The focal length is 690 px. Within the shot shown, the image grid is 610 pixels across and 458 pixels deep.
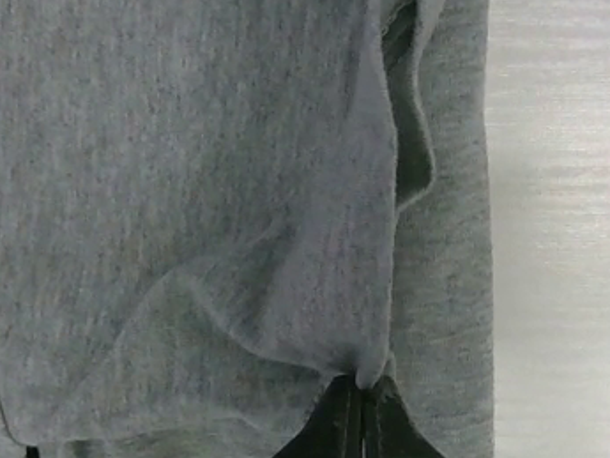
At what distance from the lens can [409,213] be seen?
5.71 inches

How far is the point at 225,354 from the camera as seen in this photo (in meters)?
0.16

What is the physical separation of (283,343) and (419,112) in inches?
2.20

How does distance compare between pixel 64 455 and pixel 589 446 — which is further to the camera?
pixel 64 455

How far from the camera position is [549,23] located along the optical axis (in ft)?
0.45

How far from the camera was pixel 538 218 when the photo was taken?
14.6cm

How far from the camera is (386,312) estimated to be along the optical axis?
0.14 meters

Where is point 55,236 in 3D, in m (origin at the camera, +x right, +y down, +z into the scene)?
(-0.056, 0.002, 0.162)

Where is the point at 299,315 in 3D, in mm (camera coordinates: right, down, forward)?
(-1, 18, 145)

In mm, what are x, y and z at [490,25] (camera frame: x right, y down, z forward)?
(37, -40, 139)

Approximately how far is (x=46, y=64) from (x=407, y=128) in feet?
0.25

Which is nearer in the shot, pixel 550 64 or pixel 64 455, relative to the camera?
pixel 550 64

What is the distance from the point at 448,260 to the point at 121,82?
0.257 feet

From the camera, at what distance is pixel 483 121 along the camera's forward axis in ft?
0.47

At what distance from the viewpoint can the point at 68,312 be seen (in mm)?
165

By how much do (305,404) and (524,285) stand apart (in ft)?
0.18

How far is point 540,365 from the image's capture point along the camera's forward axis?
0.15 meters

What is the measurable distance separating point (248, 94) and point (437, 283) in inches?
2.21

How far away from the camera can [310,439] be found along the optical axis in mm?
102
